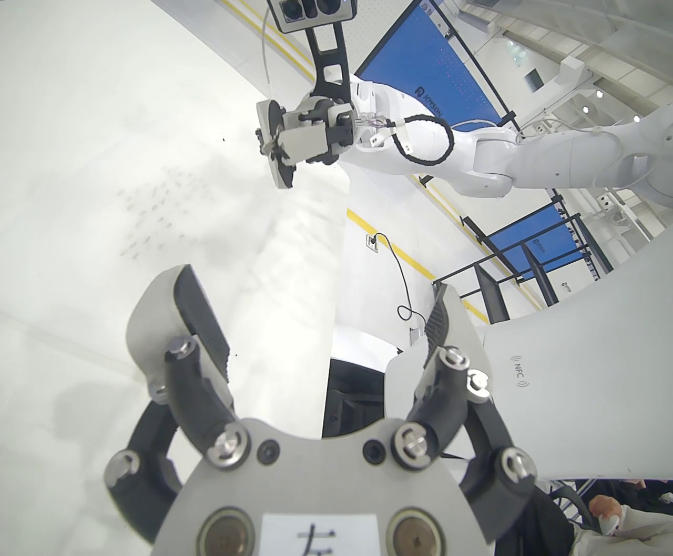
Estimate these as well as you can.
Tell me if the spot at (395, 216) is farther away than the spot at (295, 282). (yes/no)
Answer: Yes.
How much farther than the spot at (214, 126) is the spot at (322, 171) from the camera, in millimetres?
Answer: 170
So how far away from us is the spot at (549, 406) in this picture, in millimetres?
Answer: 266
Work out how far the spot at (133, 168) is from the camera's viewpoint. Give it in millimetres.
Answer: 278
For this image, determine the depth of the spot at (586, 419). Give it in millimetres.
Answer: 238
